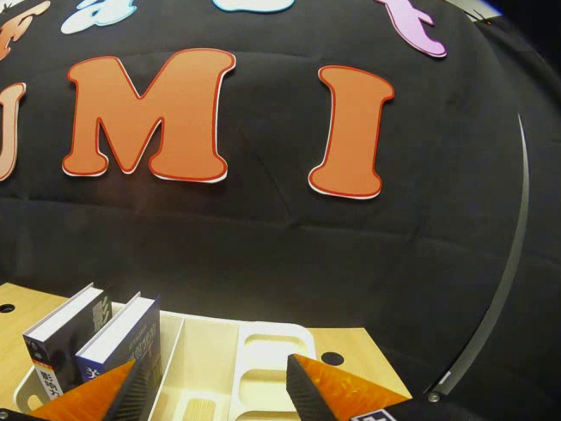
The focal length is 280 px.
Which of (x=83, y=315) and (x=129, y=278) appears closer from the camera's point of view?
(x=83, y=315)

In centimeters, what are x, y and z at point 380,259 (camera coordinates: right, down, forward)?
(22.6, 11.3, 57.7)

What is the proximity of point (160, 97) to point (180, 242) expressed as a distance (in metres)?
0.324

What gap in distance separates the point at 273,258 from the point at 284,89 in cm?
36.7

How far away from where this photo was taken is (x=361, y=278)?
1.923 feet

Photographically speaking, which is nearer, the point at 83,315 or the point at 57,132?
the point at 83,315

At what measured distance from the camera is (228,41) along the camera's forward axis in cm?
43.5

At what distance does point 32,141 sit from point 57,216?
215mm

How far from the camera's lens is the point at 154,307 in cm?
27.8

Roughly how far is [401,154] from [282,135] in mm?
252

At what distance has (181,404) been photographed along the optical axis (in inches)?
11.85

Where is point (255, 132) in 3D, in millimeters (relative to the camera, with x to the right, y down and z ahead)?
(-37, -156, 473)

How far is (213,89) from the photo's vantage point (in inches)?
17.37

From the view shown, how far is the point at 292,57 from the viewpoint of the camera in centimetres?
45.5

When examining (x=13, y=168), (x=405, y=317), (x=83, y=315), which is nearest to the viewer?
(x=83, y=315)

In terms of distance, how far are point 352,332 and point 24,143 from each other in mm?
945

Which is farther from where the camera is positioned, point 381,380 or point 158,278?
point 158,278

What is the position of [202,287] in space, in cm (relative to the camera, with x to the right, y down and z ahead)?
(-16.4, 18.8, 55.5)

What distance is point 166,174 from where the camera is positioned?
0.468 metres

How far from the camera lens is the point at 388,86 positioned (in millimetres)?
490

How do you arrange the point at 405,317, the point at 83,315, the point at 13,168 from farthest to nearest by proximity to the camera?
the point at 405,317
the point at 13,168
the point at 83,315

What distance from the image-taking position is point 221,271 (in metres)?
0.545

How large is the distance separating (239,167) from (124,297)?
0.443 meters
